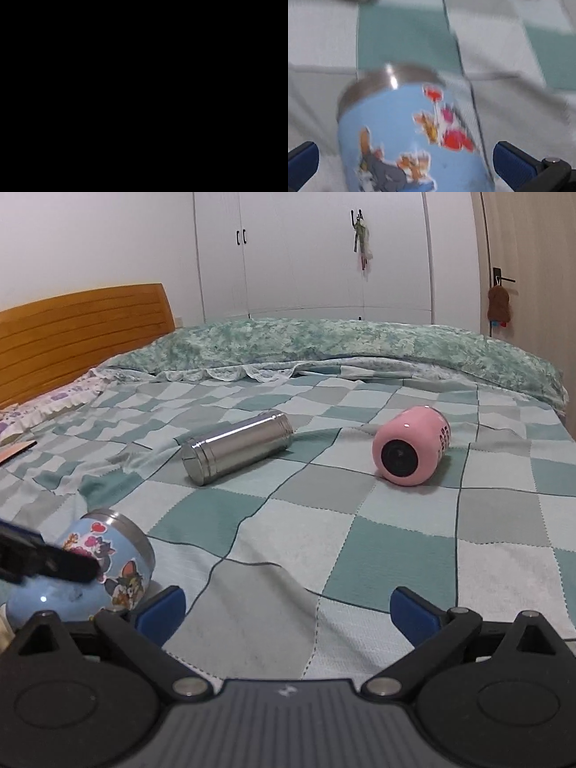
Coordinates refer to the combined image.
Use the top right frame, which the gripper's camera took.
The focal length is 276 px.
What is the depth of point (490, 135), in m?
0.22
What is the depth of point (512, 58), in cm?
27.8
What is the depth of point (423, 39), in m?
0.28
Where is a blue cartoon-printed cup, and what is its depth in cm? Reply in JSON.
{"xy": [408, 147], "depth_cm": 13.0}
